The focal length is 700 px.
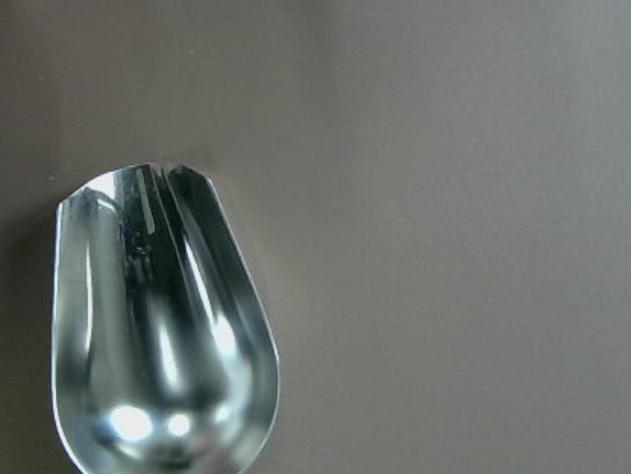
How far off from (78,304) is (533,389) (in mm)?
229

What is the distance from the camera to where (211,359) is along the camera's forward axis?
323mm

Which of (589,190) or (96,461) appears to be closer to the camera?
(96,461)

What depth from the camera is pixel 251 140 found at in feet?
1.111

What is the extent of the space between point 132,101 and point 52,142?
0.139ft

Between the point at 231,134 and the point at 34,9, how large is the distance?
4.27 inches

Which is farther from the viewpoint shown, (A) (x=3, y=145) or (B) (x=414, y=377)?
(B) (x=414, y=377)

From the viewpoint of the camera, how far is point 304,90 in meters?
0.339

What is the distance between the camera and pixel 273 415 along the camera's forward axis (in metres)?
0.310

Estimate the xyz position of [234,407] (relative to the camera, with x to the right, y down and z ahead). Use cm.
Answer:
(-3.7, 7.7, 32.5)

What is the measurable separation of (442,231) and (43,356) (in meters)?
0.203

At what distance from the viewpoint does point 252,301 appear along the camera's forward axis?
31.4cm

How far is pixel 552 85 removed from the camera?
35.2 centimetres

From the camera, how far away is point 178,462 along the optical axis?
31.8 cm

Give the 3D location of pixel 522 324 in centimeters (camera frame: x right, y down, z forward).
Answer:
(10.6, 4.4, 36.4)

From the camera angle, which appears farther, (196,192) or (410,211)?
(410,211)

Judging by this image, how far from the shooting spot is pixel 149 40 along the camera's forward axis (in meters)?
0.328

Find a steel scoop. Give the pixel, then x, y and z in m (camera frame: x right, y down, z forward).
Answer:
(161, 338), at (-0.070, 0.045, 0.321)
